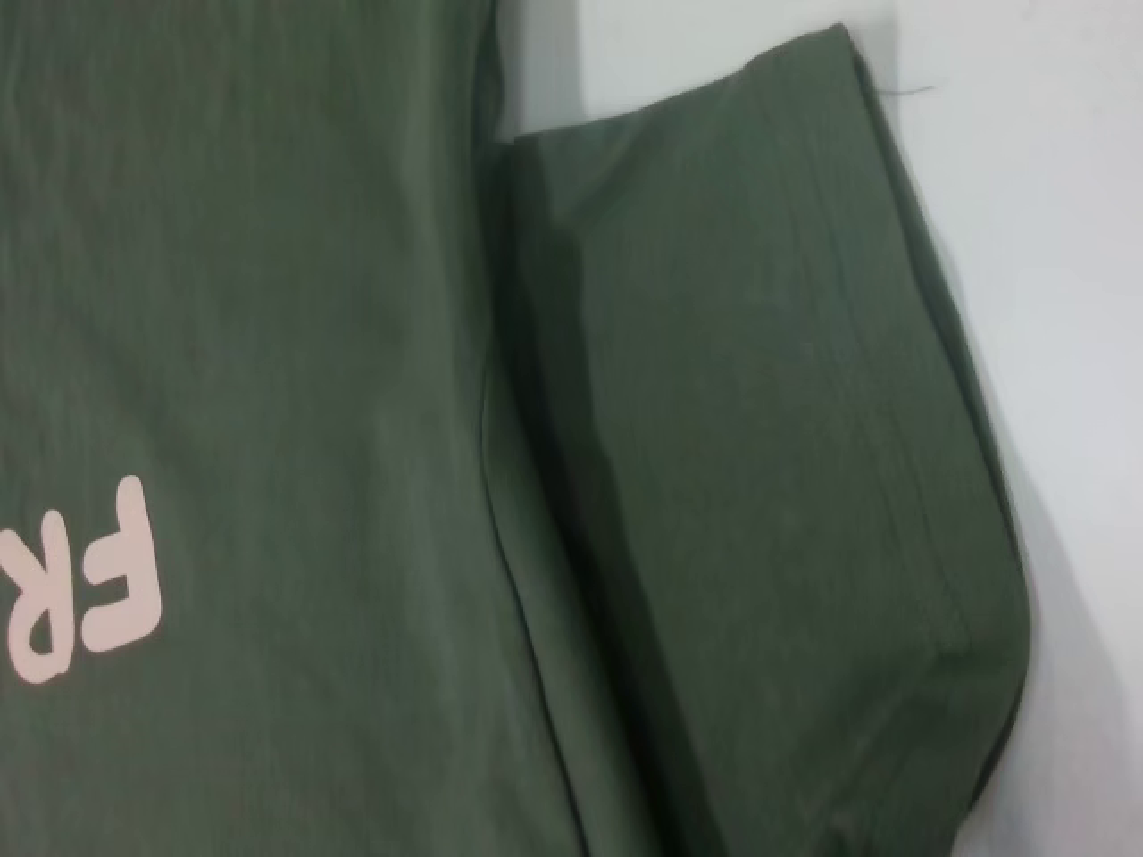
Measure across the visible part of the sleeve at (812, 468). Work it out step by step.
Physical size ≈ 8.7 cm
Opposite edges: (577, 552), (982, 409)
Size in the image = √((982 − 577)² + (552 − 409)²) = 430 px
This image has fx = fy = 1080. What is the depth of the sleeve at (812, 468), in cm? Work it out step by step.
Depth = focal length × physical size / size in the image = 1080 × 8.7 / 430 = 21.9 cm
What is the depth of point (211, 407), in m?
0.298
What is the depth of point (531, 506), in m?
0.232
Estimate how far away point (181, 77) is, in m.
0.319
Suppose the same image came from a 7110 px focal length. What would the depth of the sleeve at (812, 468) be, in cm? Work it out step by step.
Depth = focal length × physical size / size in the image = 7110 × 8.7 / 430 = 143.9 cm
